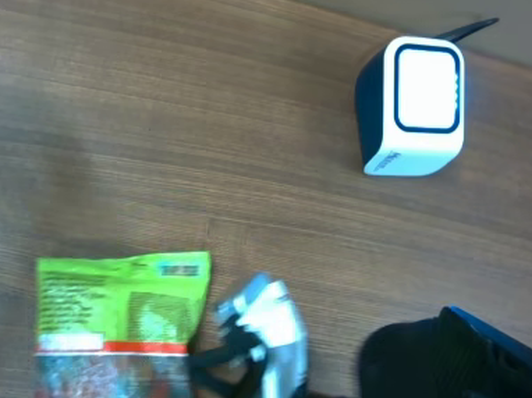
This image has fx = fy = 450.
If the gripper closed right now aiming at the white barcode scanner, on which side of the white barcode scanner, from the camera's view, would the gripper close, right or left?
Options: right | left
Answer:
left
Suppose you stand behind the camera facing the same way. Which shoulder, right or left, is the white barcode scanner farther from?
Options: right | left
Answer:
left
